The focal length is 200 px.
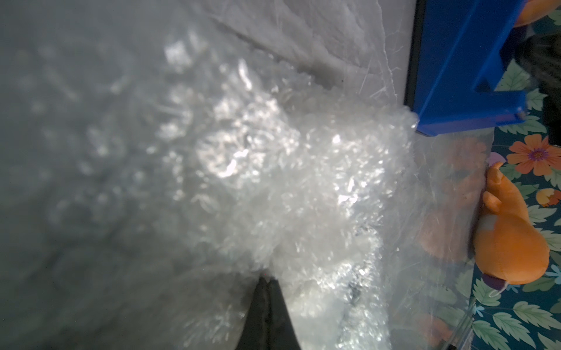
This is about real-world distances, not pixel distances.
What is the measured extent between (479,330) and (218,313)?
803 millimetres

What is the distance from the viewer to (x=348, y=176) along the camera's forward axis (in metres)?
0.091

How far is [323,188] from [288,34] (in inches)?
2.80

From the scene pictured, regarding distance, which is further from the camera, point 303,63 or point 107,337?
point 303,63

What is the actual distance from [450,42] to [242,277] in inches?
8.50

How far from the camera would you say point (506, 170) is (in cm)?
47.6

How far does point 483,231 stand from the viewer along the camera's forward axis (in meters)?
0.411

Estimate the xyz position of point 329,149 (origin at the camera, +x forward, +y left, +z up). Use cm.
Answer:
(8.3, -2.3, 1.0)

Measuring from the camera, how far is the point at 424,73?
164mm

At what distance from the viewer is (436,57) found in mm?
158

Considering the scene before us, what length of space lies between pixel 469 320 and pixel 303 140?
745 millimetres

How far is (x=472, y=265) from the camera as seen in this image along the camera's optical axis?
46.2 centimetres

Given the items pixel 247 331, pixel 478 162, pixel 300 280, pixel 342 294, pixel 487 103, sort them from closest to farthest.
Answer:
1. pixel 247 331
2. pixel 300 280
3. pixel 342 294
4. pixel 487 103
5. pixel 478 162

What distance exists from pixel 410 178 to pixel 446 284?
0.896ft

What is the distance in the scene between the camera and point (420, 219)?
0.229 metres

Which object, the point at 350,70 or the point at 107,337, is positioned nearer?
the point at 107,337

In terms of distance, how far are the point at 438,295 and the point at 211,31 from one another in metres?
0.436

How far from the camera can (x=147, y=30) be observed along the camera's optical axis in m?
0.062

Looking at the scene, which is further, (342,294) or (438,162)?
(438,162)

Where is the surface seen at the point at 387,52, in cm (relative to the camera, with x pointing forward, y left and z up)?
(15.0, -8.7, 8.8)

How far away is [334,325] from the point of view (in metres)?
0.120

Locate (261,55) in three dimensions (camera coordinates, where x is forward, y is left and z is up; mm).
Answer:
(84, 6, 48)

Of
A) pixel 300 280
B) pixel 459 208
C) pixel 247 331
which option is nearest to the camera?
pixel 247 331
